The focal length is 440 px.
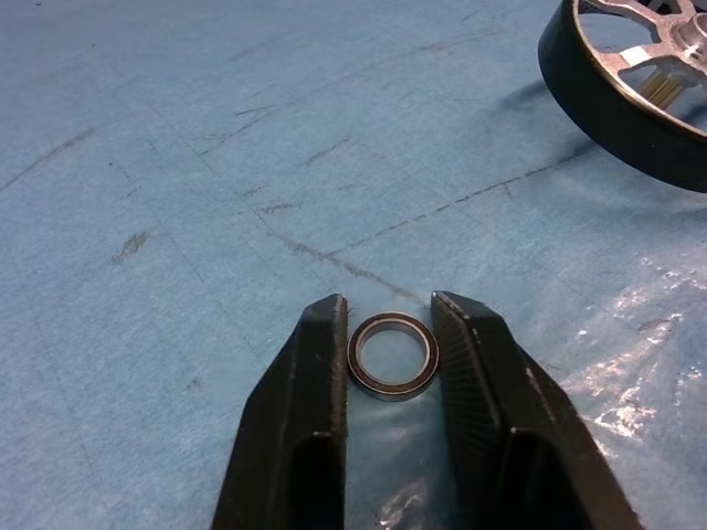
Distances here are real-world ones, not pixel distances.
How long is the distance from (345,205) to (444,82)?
7.9cm

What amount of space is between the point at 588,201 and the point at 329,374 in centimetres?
9.8

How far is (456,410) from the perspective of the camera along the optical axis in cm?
8.3

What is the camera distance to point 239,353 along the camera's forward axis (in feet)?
0.33

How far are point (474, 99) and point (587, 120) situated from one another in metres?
0.05

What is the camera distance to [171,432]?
0.293ft

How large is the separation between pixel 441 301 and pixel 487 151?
68 millimetres

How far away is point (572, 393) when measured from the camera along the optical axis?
3.57 inches

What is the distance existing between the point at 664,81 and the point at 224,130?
0.14m

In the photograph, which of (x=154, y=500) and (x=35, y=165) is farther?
(x=35, y=165)

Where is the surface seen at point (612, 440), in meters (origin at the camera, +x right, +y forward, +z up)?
(0.050, 0.084, -0.033)

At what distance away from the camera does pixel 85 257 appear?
121 millimetres

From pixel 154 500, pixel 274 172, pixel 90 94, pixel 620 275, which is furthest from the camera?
pixel 90 94

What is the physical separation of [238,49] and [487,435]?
196 millimetres

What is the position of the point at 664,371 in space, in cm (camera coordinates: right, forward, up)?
(6.7, 9.3, -2.2)

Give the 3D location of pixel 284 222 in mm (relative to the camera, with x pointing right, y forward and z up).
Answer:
(-20, 126, 14)

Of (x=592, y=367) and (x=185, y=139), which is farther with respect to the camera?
(x=185, y=139)

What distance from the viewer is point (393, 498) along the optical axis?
80mm

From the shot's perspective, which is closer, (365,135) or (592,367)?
(592,367)

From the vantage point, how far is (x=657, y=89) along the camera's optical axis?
0.14m

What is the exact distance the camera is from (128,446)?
0.09 meters

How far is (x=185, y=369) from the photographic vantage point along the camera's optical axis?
0.10 metres

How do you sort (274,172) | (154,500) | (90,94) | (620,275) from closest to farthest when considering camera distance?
(154,500)
(620,275)
(274,172)
(90,94)
